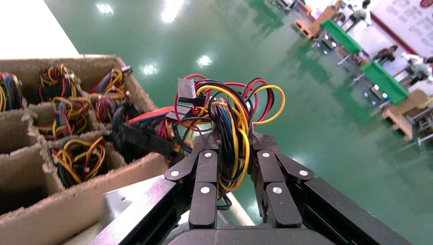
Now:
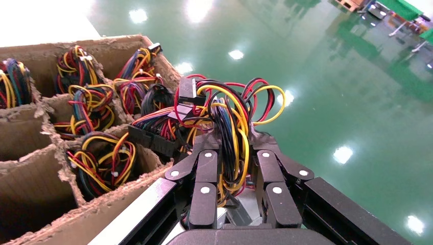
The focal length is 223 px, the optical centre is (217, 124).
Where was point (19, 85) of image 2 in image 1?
[12, 94]
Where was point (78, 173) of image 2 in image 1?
[58, 167]
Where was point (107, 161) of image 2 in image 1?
[81, 159]
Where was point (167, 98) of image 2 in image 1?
[133, 112]
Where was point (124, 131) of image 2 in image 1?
[97, 136]
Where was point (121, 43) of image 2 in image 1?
[97, 62]
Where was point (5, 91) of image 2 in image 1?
[0, 98]
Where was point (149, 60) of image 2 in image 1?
[120, 79]
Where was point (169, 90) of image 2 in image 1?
[135, 106]
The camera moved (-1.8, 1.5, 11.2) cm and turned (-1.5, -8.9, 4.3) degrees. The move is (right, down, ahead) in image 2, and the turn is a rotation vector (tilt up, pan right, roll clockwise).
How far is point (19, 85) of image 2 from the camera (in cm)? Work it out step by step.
Match in image 1: (12, 94)
Lens distortion: small
Without the rotation = (12, 94) rotated by (1.5, 8.9, -4.3) degrees = (66, 104)
Parallax in x = 66 − 19 = 47 px
Pixels from centre = 66 − 217 = -151 px
Depth = (focal length × move right − pixels from centre × move ahead) ÷ parallax = (223 × (-1.8) − (-151) × 11.2) ÷ 47 = (-401.4 − (-1691.2)) ÷ 47 = 1289.8 ÷ 47 = 27.4 cm
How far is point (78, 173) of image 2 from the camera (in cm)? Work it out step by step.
Match in image 1: (58, 167)
Lens distortion: small
Without the rotation = (58, 167) rotated by (1.5, 8.9, -4.3) degrees = (109, 167)
Parallax in x = 109 − 78 = 31 px
Pixels from centre = 109 − 217 = -108 px
Depth = (focal length × move right − pixels from centre × move ahead) ÷ parallax = (223 × (-1.8) − (-108) × 11.2) ÷ 31 = (-401.4 − (-1209.6)) ÷ 31 = 808.2 ÷ 31 = 26.1 cm
